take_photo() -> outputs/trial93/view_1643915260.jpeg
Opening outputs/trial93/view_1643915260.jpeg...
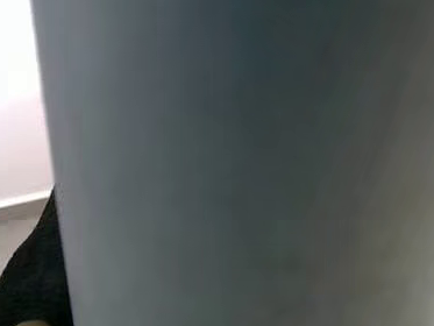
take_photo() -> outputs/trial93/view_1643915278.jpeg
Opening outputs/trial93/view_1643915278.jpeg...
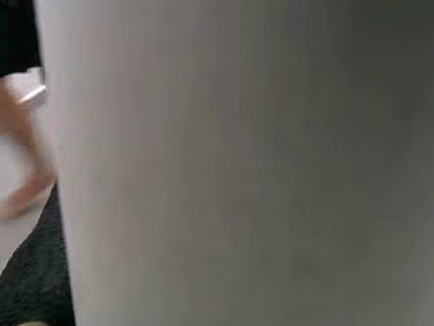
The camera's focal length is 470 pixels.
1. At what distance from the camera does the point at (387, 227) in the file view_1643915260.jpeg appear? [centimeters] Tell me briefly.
Roughly 5.5 centimetres from the viewpoint.
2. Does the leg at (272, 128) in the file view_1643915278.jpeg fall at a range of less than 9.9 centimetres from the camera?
yes
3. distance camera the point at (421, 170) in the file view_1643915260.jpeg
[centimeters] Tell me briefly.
Close to 5.2 centimetres.
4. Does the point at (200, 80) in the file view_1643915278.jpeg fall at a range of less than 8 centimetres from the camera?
yes
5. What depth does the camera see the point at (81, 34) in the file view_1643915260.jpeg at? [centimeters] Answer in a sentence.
It's about 4.8 centimetres away.
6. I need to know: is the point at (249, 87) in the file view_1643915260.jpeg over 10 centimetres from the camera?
no
